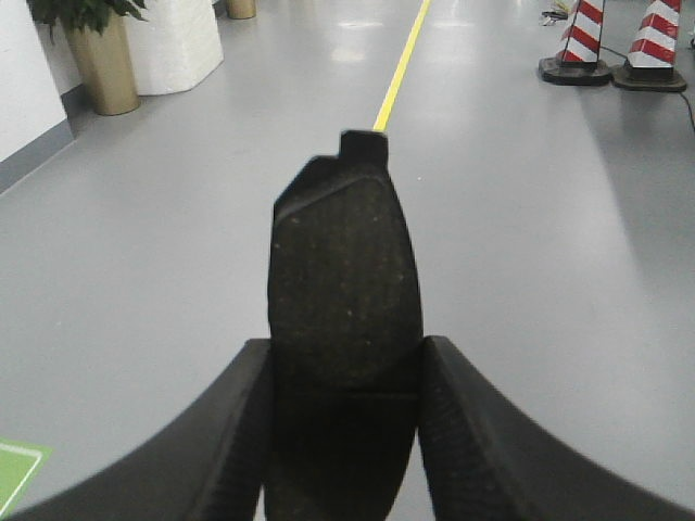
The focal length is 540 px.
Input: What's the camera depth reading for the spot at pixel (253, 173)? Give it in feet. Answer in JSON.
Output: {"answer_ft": 7.7}
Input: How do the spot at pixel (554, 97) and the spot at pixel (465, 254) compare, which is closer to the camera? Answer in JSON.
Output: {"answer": "spot at pixel (465, 254)"}
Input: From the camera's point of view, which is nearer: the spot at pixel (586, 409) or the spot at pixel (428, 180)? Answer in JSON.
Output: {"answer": "spot at pixel (586, 409)"}
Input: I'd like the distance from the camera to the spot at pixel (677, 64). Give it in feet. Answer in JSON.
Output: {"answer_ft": 10.7}
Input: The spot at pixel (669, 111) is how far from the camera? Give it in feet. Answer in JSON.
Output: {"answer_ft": 8.9}
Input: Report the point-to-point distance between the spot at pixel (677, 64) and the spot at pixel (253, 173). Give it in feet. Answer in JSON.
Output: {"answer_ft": 8.9}
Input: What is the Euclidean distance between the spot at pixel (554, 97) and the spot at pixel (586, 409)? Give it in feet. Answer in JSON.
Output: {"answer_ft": 6.8}
